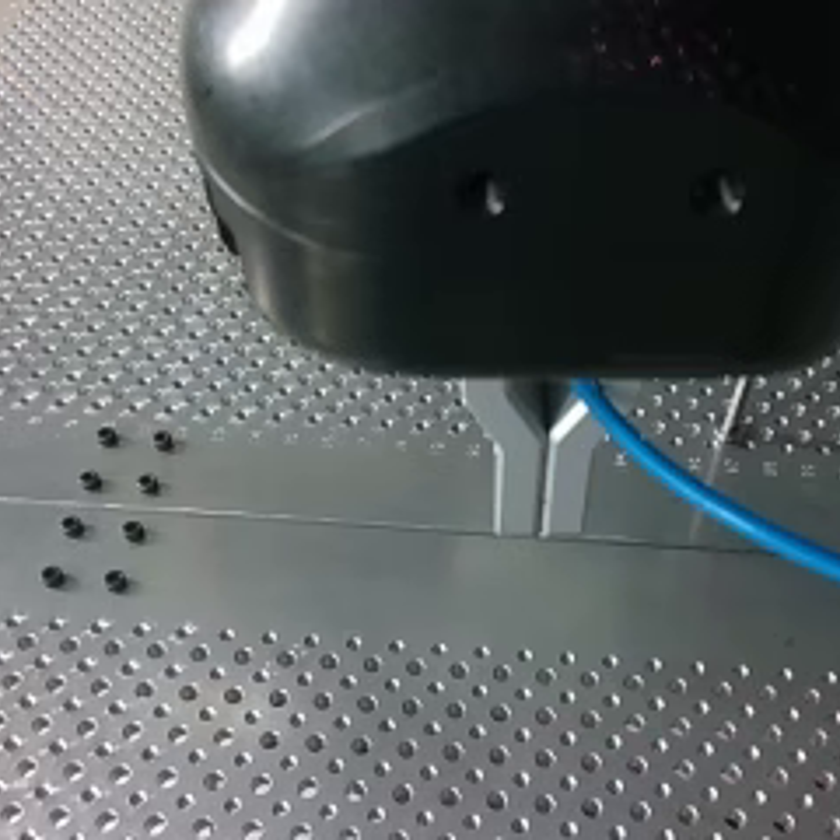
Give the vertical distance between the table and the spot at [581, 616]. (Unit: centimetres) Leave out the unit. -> 0
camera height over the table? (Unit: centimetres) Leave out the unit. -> 44
